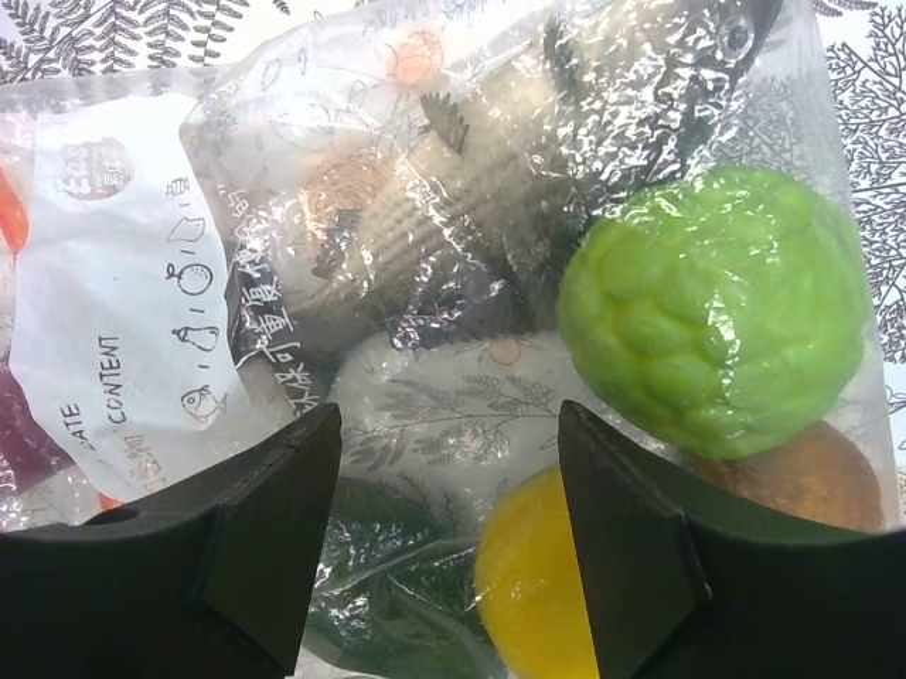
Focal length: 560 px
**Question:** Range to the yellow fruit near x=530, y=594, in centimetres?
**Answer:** 16.4 centimetres

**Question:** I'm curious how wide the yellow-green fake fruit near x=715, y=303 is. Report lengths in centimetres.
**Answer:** 7.0 centimetres

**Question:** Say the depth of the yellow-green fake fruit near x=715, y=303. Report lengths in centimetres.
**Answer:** 12.2 centimetres

